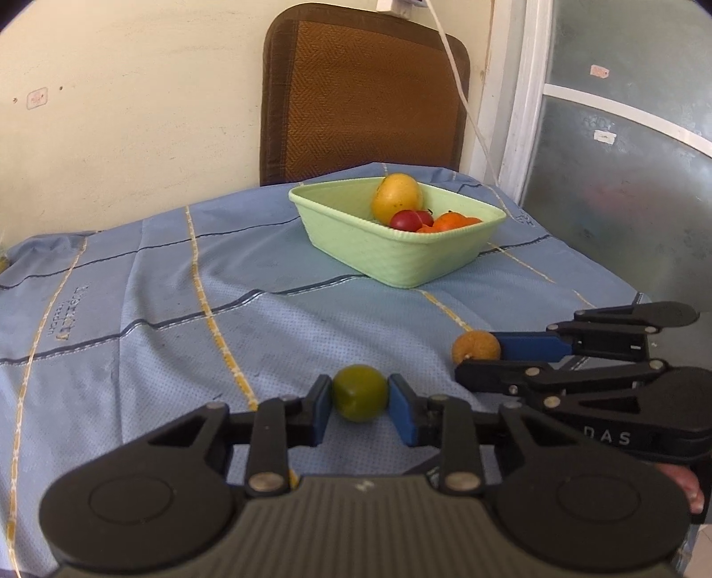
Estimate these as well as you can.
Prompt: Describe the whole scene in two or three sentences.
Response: A surface covered with a blue cloth with dark and yellow lines stands by a cream wall, with a brown chair back behind it and a frosted panel to the right. A pale green basket on the cloth holds yellow, red and orange items that look like fruit. Two black grippers are in view, one at the bottom and one coming in from the right, each with a round item at its jaws.

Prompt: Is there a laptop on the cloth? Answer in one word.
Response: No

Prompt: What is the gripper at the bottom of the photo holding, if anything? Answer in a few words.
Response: A round green fruit

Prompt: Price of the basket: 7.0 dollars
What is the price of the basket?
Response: The basket costs 7.0 dollars.

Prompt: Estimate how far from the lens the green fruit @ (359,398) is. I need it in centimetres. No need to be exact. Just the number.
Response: 14

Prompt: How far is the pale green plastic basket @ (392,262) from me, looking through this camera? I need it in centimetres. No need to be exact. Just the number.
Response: 24

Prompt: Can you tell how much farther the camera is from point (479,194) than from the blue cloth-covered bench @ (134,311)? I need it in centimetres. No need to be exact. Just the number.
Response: 30

